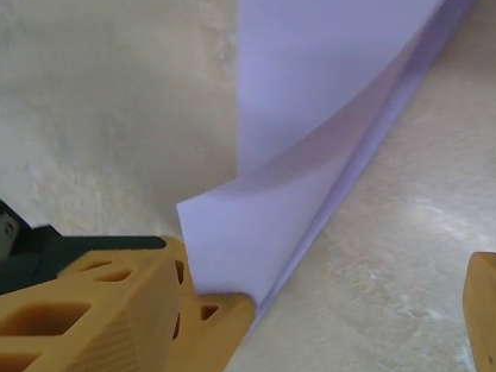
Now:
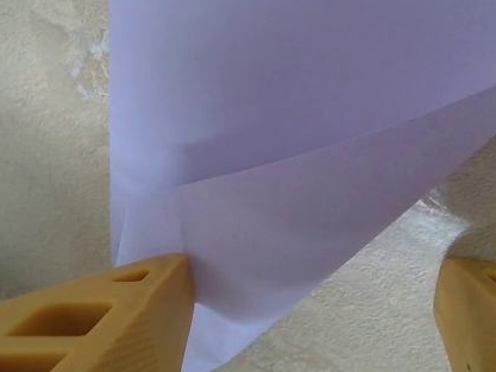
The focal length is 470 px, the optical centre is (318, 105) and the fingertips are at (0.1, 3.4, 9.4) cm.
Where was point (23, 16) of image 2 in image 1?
[196, 26]
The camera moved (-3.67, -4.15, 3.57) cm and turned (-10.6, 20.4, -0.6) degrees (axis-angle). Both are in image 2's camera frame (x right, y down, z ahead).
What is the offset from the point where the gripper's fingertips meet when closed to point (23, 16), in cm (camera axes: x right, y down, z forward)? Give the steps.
Match in image 1: (196, 26)
Lens distortion: small
Without the rotation = (196, 26) rotated by (10.6, -20.4, 0.6) degrees = (-24, -95)
Shift in y = -95 - 16 = -111 px
Pixels from centre = -95 - 105 = -200 px
Depth = (focal length * move down - pixels from centre * move ahead) / shift = (470 * (-4.15) - (-200) * 3.57) / (-111) = (-1950.5 - (-714)) / (-111) = -1236.5 / (-111) = 11.1 cm
Right of the camera = (x - centre x) * depth / focal length = (23 - 318) * 11.1 / 470 = -7.0 cm
Down from the camera = (y - centre y) * depth / focal length = (16 - 105) * 11.1 / 470 = -2.1 cm
From the fingertips = (right, down, depth) - fingertips = (-7.0, -2.1, 11.1) - (0.1, 3.4, 9.4) = (-7.1, -5.5, 1.7) cm
If I closed now, would that point be between the fingertips? no
